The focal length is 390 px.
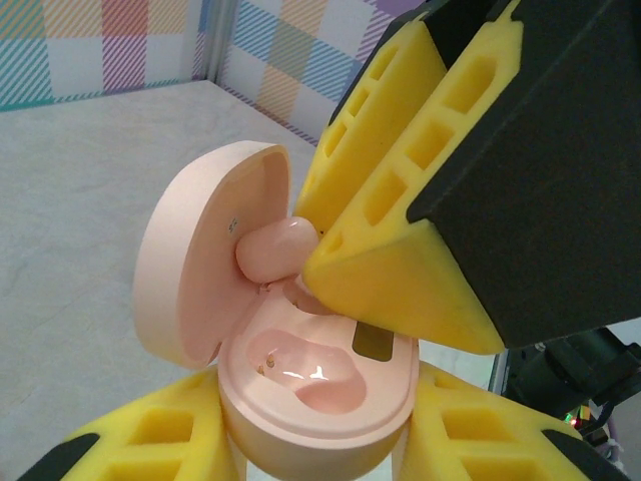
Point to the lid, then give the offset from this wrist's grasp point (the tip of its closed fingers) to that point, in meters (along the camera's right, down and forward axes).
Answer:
(190, 261), offset (-0.020, -0.032, -0.033)

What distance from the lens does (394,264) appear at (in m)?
0.066

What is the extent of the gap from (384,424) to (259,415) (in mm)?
21

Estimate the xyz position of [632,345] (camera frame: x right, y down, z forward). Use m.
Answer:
(0.289, 0.094, 0.354)

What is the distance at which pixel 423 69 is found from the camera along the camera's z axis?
9.5 centimetres

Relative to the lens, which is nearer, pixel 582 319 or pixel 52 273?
pixel 582 319

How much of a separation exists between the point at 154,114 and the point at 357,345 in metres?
0.672

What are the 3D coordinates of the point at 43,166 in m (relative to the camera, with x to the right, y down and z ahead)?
(-0.330, -0.091, 0.473)

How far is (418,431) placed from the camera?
6.9cm

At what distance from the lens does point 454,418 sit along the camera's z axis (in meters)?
0.071

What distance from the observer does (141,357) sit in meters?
0.343

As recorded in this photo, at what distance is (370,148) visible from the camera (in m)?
0.101

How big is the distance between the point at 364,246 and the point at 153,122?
0.650 m

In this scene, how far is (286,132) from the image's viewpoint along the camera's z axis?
76.6cm

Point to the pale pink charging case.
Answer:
(331, 406)

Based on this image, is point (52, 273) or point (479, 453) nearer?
point (479, 453)

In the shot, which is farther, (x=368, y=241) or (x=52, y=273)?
(x=52, y=273)

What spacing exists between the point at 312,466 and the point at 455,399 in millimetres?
30

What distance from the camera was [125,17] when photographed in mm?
633
